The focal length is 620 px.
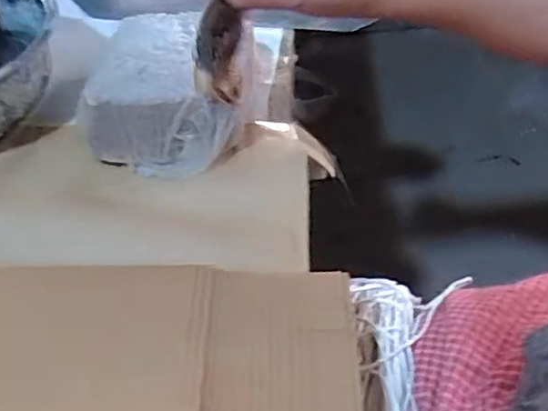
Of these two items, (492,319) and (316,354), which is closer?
(316,354)

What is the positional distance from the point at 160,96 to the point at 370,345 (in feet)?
0.753

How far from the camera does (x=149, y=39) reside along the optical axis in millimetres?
496

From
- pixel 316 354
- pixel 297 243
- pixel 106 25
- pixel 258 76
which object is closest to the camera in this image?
pixel 316 354

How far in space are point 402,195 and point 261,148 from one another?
97.9 cm

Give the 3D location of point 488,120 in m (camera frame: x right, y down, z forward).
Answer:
(0.522, -0.207, 1.469)

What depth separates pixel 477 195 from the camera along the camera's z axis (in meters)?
1.386

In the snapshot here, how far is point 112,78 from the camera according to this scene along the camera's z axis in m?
0.455

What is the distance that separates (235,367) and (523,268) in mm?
1008

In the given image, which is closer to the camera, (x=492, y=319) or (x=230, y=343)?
(x=230, y=343)

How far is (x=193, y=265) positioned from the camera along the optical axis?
1.284ft

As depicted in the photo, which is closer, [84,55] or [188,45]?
[188,45]

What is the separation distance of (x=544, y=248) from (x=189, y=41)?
0.962 m

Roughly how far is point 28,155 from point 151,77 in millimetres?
118

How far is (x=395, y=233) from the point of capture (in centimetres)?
137.0

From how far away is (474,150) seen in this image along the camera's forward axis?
1439mm

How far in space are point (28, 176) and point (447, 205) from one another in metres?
1.087

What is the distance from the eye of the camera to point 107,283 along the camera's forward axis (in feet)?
1.236

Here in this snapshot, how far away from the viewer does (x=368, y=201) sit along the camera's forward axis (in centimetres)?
139.9

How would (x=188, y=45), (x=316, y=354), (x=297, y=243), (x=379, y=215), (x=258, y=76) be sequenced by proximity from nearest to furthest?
(x=316, y=354), (x=297, y=243), (x=188, y=45), (x=258, y=76), (x=379, y=215)

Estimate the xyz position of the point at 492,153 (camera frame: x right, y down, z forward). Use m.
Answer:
(0.513, -0.123, 1.425)

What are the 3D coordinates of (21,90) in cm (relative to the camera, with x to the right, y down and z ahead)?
(-19.5, -9.0, 47.9)

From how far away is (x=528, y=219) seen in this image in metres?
1.254
